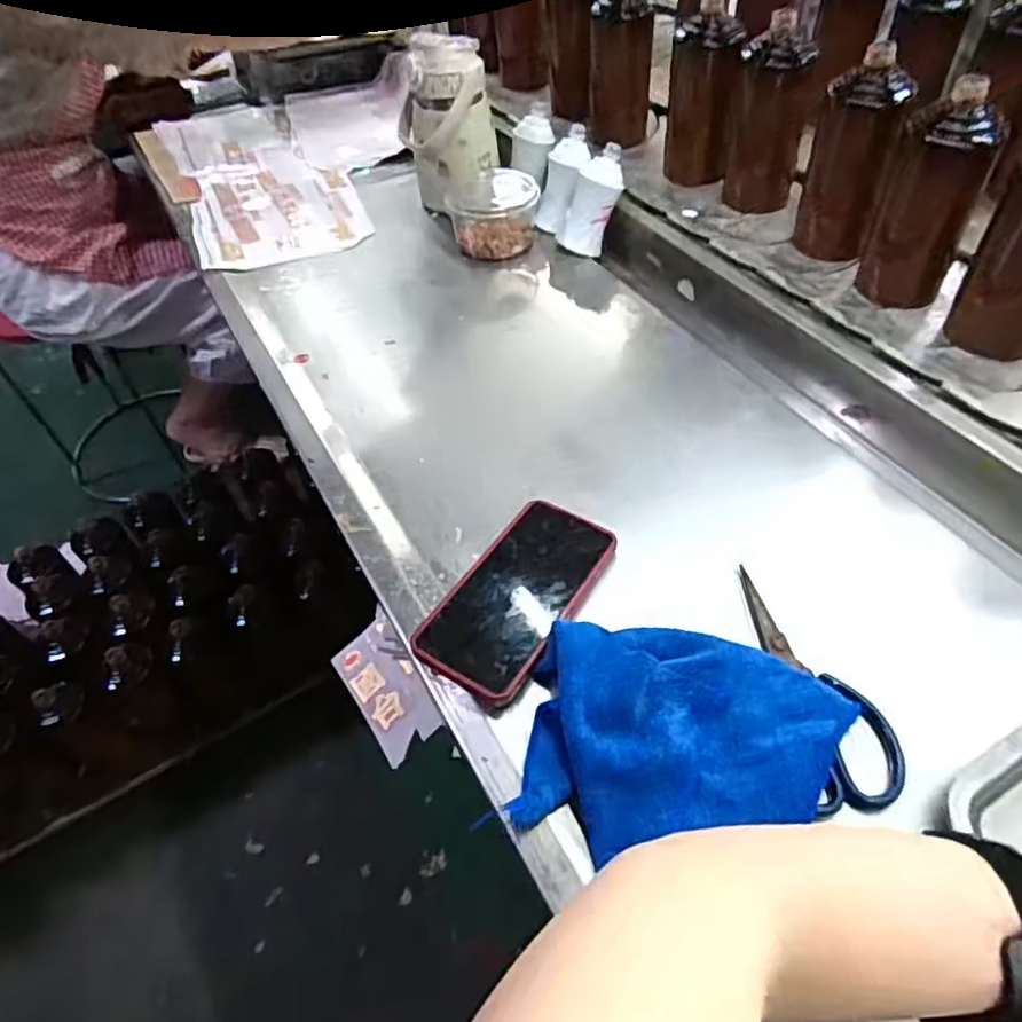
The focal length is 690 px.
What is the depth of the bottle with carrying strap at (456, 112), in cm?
87.8
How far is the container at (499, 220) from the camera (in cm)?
87.9
